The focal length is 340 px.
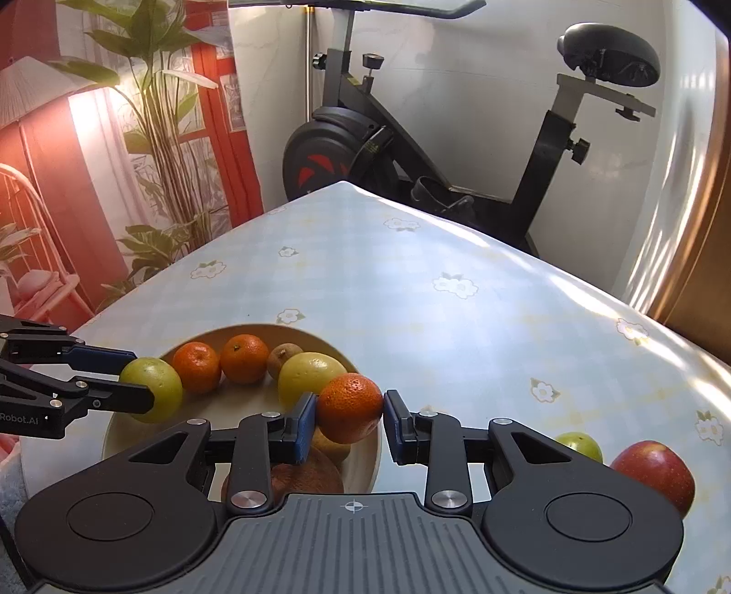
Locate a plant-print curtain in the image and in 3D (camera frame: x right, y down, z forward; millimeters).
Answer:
(114,160), at (-472, -319, 499)

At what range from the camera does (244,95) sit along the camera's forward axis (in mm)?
927

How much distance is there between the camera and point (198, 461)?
0.07m

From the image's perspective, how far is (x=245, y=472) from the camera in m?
0.07

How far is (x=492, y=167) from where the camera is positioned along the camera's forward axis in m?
0.91

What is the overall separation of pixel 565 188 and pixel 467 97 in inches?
15.59

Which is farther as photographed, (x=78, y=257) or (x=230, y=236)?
(x=78, y=257)

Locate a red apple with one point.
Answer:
(656, 471)

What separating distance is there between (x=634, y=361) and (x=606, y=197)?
760 mm

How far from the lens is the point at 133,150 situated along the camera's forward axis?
1.701 ft

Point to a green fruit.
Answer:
(580,446)

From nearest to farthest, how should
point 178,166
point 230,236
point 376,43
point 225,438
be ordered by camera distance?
point 225,438 → point 230,236 → point 178,166 → point 376,43

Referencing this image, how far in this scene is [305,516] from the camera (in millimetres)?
54

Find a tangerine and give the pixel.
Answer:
(350, 407)

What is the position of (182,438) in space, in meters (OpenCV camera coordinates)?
(-0.045, 0.031, 0.079)

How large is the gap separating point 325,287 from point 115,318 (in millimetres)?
258

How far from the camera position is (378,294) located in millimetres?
327

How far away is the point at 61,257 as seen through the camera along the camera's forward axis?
19.38 inches

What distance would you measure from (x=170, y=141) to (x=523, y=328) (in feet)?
2.38

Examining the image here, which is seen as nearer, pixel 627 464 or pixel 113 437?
pixel 627 464

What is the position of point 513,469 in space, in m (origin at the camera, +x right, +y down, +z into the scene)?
(0.036, 0.032, 0.064)
